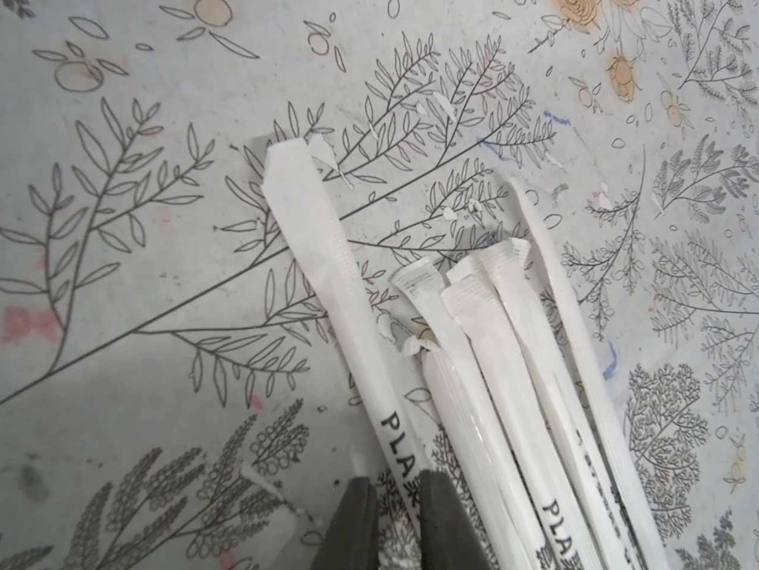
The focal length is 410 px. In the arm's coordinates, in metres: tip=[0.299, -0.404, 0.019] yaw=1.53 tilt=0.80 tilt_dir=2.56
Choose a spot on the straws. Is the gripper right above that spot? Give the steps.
Straws: pixel (359, 349)
Where the gripper would land: (388, 487)
Offset right in the picture ≈ -0.008 m
Offset up in the picture ≈ 0.031 m
Picture right, in the arm's axes = (cos(yaw), sin(yaw)) = (cos(1.53), sin(1.53)) = (0.041, 0.999)
Picture up, in the arm's axes = (-sin(yaw), cos(yaw)) = (-0.999, 0.041)
Move = offset right × picture right + offset up × picture up = -0.008 × (0.041, 0.999) + 0.031 × (-0.999, 0.041) = (-0.031, -0.007) m
New position = tip + move = (0.299, -0.404) + (-0.031, -0.007) = (0.268, -0.411) m
Distance to move = √((-0.031)² + (-0.007)²) = 0.032 m
Lined up (within 0.02 m)? 0.032 ≥ 0.02, so no
